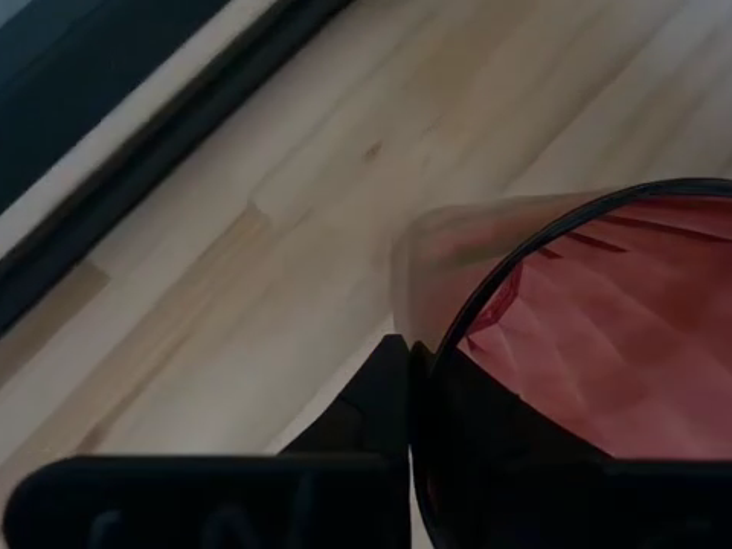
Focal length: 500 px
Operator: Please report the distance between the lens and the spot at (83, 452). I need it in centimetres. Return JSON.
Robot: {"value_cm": 24.6}
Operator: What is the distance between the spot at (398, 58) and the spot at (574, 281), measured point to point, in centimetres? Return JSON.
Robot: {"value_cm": 18.1}
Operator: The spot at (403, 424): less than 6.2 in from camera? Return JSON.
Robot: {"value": true}
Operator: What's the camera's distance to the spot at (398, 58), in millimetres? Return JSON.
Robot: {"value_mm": 271}
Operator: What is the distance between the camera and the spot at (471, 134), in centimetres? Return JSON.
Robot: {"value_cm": 27.7}
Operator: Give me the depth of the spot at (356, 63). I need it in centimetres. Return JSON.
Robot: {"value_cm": 26.8}
